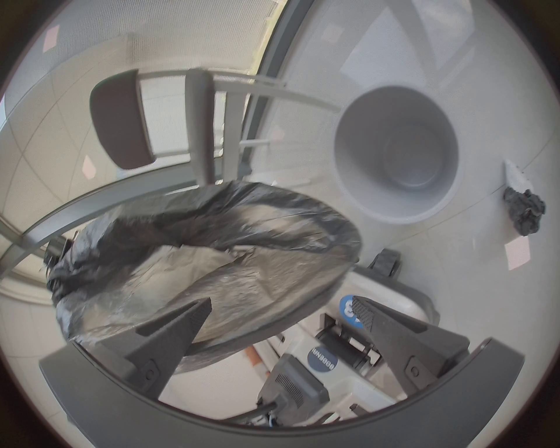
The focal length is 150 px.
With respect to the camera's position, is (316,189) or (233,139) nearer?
(233,139)

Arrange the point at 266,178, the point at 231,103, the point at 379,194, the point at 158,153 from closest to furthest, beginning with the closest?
1. the point at 231,103
2. the point at 379,194
3. the point at 158,153
4. the point at 266,178

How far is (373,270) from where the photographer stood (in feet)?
1.25

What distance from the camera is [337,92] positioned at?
0.40 meters

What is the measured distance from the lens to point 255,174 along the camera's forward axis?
106.1 cm

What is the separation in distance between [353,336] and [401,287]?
0.26 m

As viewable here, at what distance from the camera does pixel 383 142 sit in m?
0.33

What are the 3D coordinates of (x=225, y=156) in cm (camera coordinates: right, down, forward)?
(-12.8, -16.0, 32.8)

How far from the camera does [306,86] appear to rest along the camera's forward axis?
0.48 meters

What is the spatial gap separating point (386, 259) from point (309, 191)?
435 mm

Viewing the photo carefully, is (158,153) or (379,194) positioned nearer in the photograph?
(379,194)

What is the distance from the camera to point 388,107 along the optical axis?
19.3 cm

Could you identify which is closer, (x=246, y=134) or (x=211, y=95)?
(x=211, y=95)

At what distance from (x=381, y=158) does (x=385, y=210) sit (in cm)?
22.3

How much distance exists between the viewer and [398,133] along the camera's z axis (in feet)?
0.98

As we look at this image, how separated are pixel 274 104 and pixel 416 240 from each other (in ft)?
2.79

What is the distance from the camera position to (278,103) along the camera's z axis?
637 millimetres

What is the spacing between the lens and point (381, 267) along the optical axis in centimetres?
37.1

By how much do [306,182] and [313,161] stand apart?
97 mm

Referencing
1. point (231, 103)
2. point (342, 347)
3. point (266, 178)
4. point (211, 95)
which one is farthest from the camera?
point (266, 178)

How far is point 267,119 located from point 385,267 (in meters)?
0.89

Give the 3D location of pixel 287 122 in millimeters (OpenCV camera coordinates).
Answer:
(36, -482, 640)

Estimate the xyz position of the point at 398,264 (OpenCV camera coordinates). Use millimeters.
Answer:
(349, 119, 366)
